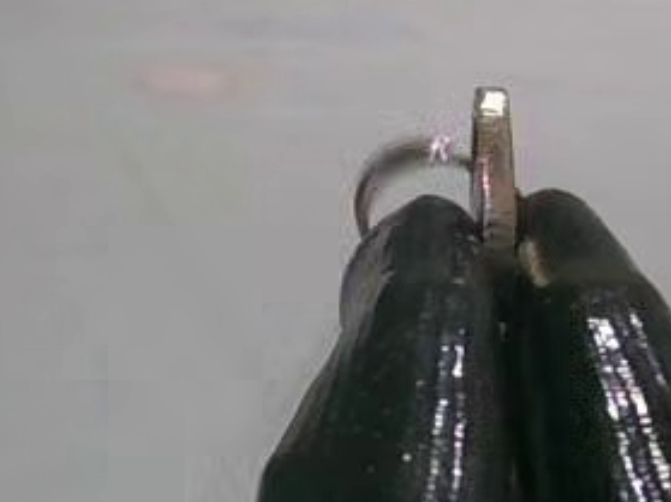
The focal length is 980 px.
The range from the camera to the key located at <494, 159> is 10.3 cm.
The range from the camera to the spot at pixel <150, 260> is 34.7 cm.
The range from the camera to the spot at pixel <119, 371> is 29.1 cm.
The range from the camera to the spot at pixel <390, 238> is 8.6 cm.
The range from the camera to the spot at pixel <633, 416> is 6.4 cm.
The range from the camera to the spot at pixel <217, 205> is 38.5 cm.
